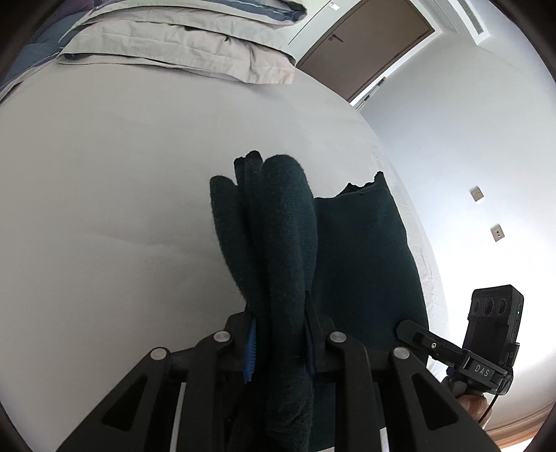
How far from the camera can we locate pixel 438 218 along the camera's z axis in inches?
47.55

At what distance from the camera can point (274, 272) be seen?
99 mm

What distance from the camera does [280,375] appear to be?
0.088 metres

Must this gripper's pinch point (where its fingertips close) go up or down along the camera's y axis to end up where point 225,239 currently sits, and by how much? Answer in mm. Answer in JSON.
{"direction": "up", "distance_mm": 34}

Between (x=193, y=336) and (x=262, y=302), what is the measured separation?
0.125 m

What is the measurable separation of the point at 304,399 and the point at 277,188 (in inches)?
4.50

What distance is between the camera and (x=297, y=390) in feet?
0.283

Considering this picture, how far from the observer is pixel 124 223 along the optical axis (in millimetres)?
181

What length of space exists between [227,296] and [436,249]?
1534mm

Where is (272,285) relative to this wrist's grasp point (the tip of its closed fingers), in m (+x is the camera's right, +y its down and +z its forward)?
(-0.002, -0.013, -0.033)

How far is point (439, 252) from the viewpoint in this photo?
117.0 centimetres

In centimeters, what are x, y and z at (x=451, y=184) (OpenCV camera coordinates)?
(128.0, -39.1, 113.6)

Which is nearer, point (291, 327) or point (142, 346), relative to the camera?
point (291, 327)

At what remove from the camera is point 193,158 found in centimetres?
27.2

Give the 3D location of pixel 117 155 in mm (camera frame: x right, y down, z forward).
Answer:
(-209, -107, 203)

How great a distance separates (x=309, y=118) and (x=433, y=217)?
1.257m

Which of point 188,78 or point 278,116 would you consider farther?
point 278,116

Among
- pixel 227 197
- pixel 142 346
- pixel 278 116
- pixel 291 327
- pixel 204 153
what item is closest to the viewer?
pixel 291 327

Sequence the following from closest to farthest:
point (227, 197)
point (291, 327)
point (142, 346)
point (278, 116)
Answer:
1. point (291, 327)
2. point (227, 197)
3. point (142, 346)
4. point (278, 116)

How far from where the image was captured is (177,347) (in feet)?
0.533

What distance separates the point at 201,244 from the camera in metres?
0.225

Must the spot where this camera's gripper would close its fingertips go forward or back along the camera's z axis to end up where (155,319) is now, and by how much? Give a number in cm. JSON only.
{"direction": "forward", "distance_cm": 3.3}

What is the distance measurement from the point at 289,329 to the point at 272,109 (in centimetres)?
54.0

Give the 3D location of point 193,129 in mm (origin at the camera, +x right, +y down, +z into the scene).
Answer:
(-139, -179, 296)

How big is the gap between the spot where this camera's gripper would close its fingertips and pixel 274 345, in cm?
4.2

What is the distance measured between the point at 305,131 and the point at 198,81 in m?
0.305

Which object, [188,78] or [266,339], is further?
[188,78]
